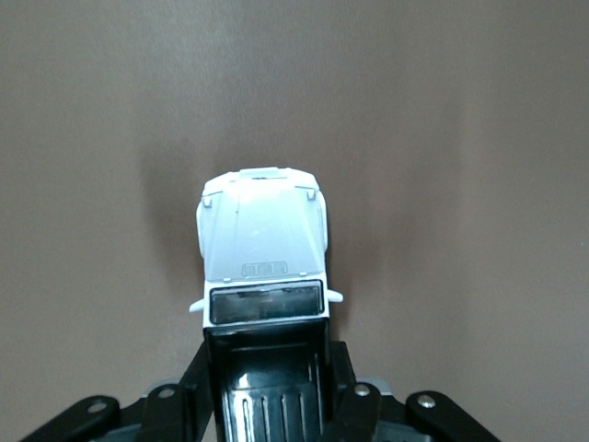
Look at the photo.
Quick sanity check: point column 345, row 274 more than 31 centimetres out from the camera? No
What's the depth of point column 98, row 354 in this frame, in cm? 17 centimetres
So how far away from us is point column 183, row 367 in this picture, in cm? 17 centimetres
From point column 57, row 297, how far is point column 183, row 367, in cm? 7 centimetres
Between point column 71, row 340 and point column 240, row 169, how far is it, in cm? 11 centimetres
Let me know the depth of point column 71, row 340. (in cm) 17 centimetres
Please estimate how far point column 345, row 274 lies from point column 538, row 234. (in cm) 10 centimetres
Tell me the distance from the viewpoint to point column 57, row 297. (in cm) 16 centimetres
